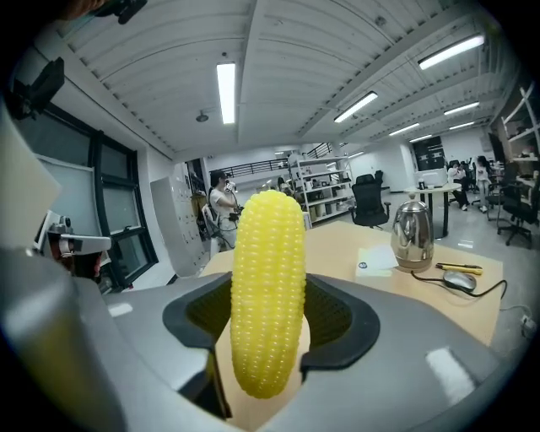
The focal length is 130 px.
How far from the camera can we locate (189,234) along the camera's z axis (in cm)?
223.0

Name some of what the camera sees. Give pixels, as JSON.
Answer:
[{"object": "kettle", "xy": [412, 234]}, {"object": "mouse", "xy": [460, 283]}]

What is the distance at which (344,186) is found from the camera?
3867 mm

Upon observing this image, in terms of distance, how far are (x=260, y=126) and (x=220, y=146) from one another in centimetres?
120.5

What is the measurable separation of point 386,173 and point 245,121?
518.5 cm

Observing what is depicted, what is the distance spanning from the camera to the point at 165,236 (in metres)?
1.85

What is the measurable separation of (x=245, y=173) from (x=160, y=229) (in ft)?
13.48

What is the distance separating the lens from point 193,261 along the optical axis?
2040 millimetres

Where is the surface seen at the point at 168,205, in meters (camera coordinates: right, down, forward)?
(-1.774, -0.082, 1.850)

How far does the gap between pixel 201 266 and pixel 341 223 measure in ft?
8.40

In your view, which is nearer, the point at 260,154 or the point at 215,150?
the point at 215,150

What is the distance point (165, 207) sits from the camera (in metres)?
1.84

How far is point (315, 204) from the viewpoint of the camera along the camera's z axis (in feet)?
11.04

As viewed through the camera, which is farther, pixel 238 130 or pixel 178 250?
pixel 238 130

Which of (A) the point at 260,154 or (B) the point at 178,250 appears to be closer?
(B) the point at 178,250

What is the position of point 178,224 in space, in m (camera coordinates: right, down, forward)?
(-1.597, 0.238, 1.909)

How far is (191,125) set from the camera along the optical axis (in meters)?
2.00

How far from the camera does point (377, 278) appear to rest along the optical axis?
226mm
